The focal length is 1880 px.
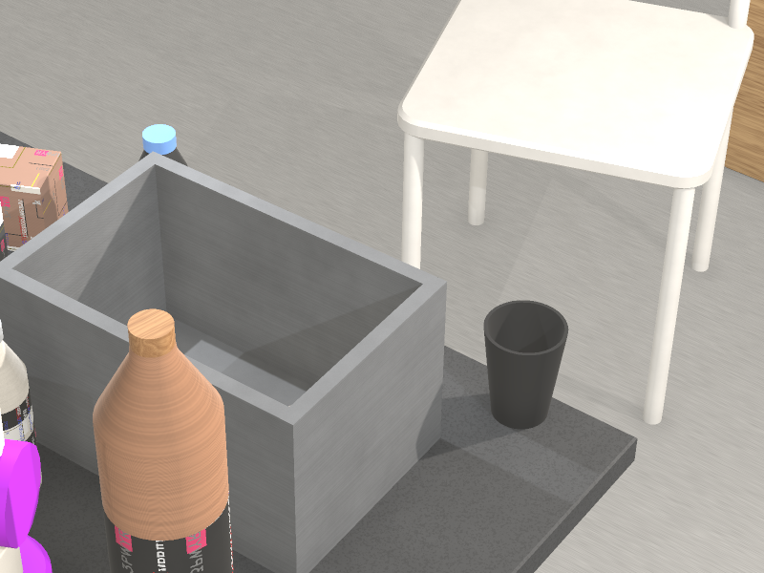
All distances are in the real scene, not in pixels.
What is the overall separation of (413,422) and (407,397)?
37 millimetres

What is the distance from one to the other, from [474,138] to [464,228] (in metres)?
0.594

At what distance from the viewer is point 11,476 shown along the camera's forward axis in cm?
131.6

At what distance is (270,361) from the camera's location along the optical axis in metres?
1.639

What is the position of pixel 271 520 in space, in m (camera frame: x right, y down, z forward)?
(-0.084, 0.178, 1.425)

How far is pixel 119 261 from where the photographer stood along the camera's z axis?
5.244ft

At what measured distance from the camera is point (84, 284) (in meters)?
1.568

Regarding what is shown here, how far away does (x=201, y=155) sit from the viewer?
3297mm

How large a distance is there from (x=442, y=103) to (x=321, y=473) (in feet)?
4.152

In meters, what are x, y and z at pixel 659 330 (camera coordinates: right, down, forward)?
(0.394, 0.063, 2.670)

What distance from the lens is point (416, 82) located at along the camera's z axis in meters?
2.648

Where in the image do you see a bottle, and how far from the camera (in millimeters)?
(162,458), 1227 millimeters

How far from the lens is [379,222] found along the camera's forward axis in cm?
315.4

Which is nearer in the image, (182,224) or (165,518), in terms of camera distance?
(165,518)

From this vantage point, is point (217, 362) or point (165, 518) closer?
point (165, 518)

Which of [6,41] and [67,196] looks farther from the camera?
[6,41]

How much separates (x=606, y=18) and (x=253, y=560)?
4.974ft

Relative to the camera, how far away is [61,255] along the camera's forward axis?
152.6cm
